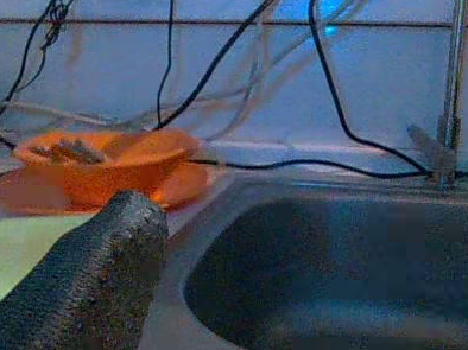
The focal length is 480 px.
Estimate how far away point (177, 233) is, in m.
0.442
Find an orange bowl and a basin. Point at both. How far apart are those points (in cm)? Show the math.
Orange bowl: pixel (130, 170), depth: about 46.1 cm
Basin: pixel (320, 297), depth: about 60.4 cm
Offset in the image plane: about 24.8 cm
Depth offset = 60.4 - 46.1 = 14.3 cm
Distance = sqrt(offset in the image plane^2 + depth offset^2) = sqrt(24.8^2 + 14.3^2) = 28.6 cm
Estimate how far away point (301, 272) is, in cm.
59.4
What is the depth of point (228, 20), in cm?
63.7
